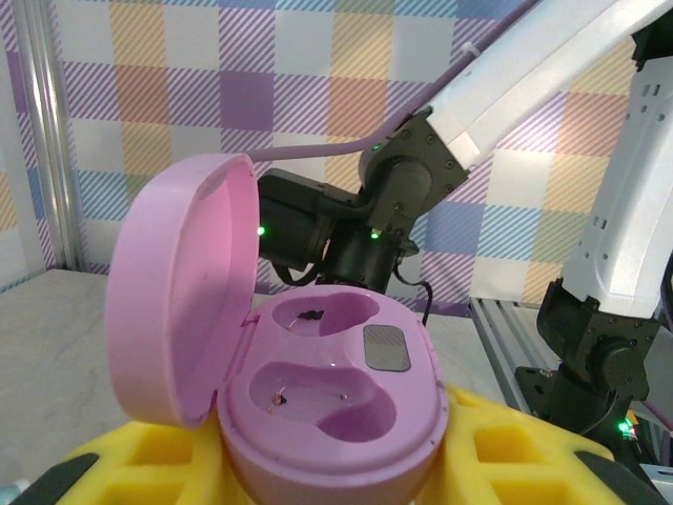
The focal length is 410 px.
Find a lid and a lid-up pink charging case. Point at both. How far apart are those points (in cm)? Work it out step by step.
Lid: pixel (181, 323), depth ≈ 6.8 cm
Lid-up pink charging case: pixel (330, 402), depth ≈ 7.1 cm
Offset across the image ≈ 2.8 cm
Depth offset = 7.1 − 6.8 = 0.3 cm
Total distance = √(offset across the image² + depth offset²) = √(2.8² + 0.3²) = 2.8 cm
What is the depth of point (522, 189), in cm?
64.9
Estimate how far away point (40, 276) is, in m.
0.677
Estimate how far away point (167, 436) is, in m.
0.066
